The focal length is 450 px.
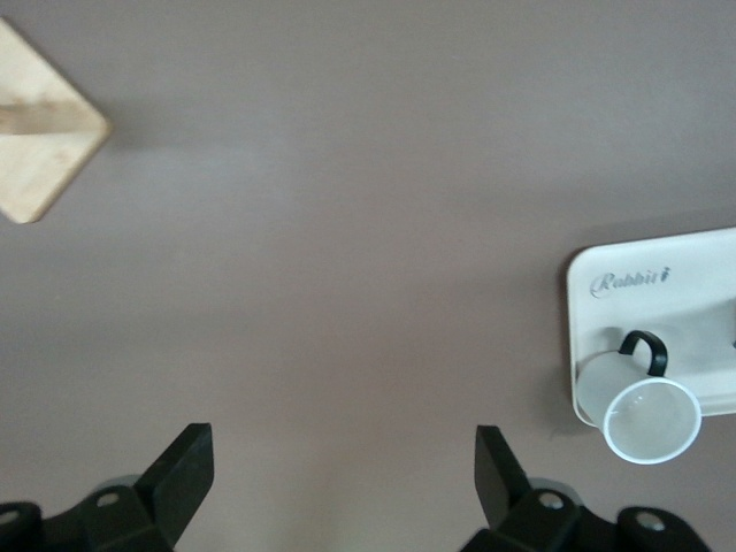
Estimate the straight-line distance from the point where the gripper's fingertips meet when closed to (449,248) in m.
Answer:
0.363

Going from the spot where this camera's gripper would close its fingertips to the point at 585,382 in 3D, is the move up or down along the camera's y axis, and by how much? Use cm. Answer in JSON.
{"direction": "down", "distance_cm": 5.3}

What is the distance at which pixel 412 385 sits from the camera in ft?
1.770

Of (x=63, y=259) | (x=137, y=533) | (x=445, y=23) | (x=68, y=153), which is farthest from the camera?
(x=63, y=259)

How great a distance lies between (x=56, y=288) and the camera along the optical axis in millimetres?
527

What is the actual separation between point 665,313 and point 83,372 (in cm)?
70.2

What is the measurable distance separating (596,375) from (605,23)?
36.5 centimetres

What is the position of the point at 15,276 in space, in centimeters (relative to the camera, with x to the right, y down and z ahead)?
(-42.4, -0.5, 52.5)

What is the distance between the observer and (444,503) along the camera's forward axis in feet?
1.890

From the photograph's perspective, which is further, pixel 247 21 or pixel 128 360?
pixel 128 360

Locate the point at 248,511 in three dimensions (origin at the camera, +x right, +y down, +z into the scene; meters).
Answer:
(-0.163, 0.307, 0.589)

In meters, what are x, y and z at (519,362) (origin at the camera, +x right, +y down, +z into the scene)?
(0.175, 0.097, 0.528)

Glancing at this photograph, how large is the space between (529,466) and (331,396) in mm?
266

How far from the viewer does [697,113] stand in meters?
0.458

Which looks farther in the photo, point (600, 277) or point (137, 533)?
point (600, 277)

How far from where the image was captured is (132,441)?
0.571 metres

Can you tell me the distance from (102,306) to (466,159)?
0.456 m

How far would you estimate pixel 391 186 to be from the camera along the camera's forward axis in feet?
1.595

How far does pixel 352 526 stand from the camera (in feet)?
1.932

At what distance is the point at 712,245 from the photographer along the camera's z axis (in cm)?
48.7

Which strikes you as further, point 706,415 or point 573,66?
point 706,415

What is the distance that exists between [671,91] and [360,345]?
427 millimetres

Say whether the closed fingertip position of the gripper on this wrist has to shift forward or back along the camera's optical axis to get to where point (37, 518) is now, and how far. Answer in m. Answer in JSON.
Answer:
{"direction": "back", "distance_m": 0.057}

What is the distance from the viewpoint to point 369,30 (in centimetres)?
45.1

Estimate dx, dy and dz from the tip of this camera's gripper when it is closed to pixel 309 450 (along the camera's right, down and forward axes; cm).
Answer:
(-6.8, 15.3, 40.1)

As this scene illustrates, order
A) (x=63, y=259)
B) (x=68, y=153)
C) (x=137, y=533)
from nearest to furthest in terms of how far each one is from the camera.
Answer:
(x=137, y=533) → (x=68, y=153) → (x=63, y=259)

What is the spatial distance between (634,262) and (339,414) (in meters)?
0.385
